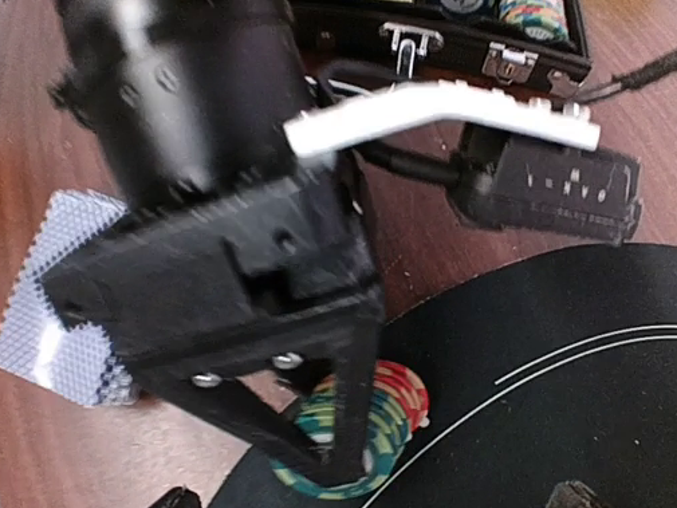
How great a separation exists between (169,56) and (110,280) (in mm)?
46

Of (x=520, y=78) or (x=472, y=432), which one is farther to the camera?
(x=520, y=78)

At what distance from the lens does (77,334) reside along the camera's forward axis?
6.44 inches

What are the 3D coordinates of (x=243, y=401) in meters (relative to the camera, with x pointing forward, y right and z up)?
(0.116, -0.026, -0.039)

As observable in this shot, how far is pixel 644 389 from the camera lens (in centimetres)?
17.1

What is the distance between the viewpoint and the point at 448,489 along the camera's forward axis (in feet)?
0.529

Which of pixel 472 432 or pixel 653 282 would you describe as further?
pixel 653 282

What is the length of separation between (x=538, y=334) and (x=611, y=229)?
3.78 inches

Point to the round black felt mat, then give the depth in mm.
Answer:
(579,357), 179 mm

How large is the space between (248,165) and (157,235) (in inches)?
1.07

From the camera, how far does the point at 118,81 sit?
85mm

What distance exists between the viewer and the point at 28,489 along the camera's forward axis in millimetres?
163

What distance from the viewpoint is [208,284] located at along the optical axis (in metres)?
0.078

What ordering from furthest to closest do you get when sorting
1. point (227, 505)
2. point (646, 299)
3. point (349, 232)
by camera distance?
1. point (646, 299)
2. point (227, 505)
3. point (349, 232)

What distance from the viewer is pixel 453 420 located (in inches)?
6.77

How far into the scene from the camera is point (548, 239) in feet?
0.663

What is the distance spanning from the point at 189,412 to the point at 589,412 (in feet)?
0.532

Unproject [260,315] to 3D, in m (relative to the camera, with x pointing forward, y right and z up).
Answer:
(0.084, -0.015, -0.011)
